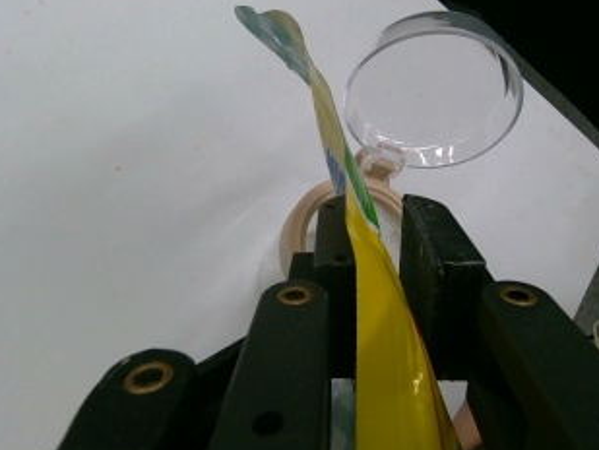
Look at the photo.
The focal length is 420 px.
How far into the scene is the spot at pixel (493, 336), counting from the camera, in cm? Just the number.
Answer: 6.6
Find the distance between the spot at pixel (289, 125) and the spot at pixel (349, 64). Measure in cm. Just the number.
Answer: 8.9
the depth at the spot at pixel (349, 64), in cm? Just the number.
Answer: 36.8
i need the depth for the spot at pixel (289, 125)
Measure in cm. Just the number.
Answer: 33.3
i need the depth for the spot at pixel (268, 305)
Measure in cm. Just the number.
Answer: 7.3
Let me check the distance from the spot at pixel (28, 196) to the spot at pixel (493, 336). Measure in cm. Just the number.
Answer: 28.7
